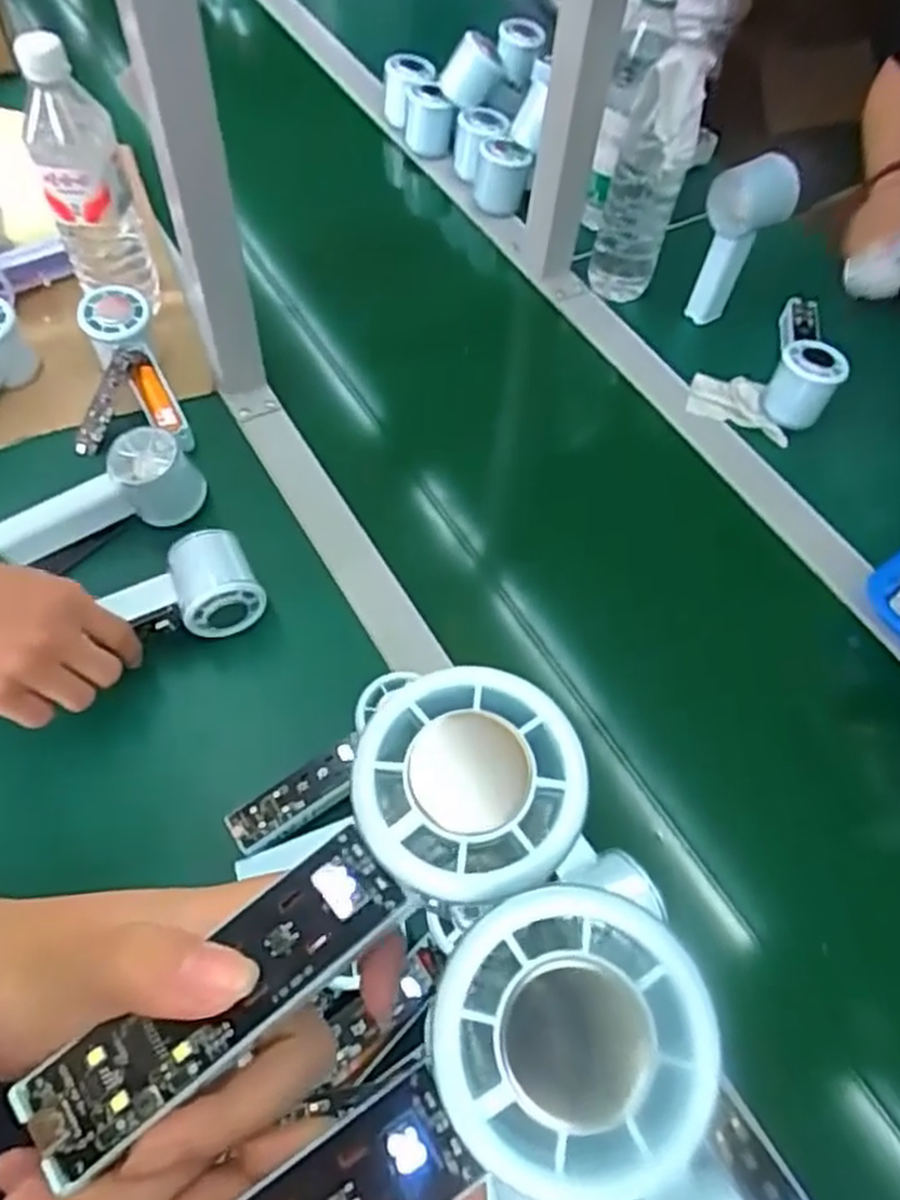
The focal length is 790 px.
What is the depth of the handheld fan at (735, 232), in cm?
75.6
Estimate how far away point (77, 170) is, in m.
0.623
